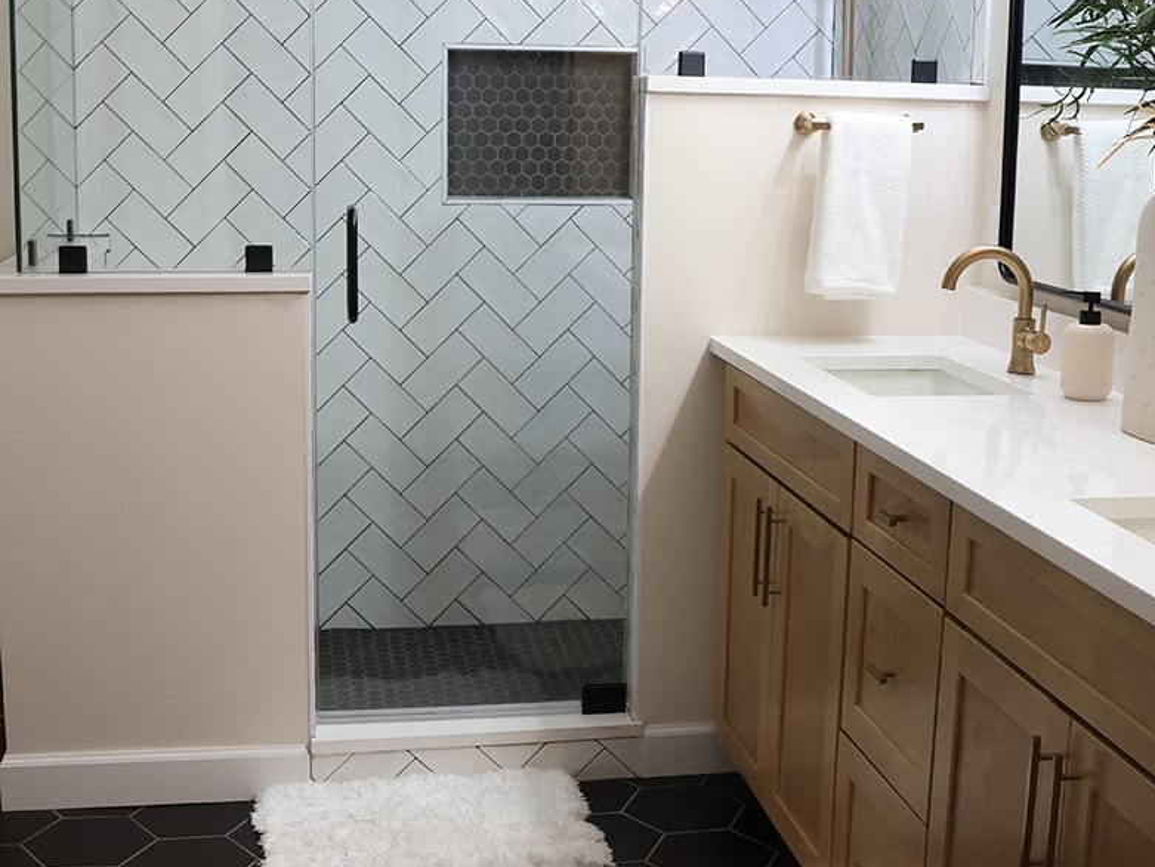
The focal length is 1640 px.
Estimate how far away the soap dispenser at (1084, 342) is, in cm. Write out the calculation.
Edge pixels: (1090, 294), (1084, 403)
Real size ≈ 17.1 cm
Size in the image = sqrt((1090 - 1084)^2 + (403 - 294)^2) = 109 px
Distance from the camera = focal length * real size / size in the image = 1640 * 17.1 / 109 = 257.3 cm
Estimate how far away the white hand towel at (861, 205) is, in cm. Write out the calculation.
Edge pixels: (872, 114), (849, 299)
Real size ≈ 35.5 cm
Size in the image = sqrt((872 - 849)^2 + (299 - 114)^2) = 186 px
Distance from the camera = focal length * real size / size in the image = 1640 * 35.5 / 186 = 313.0 cm
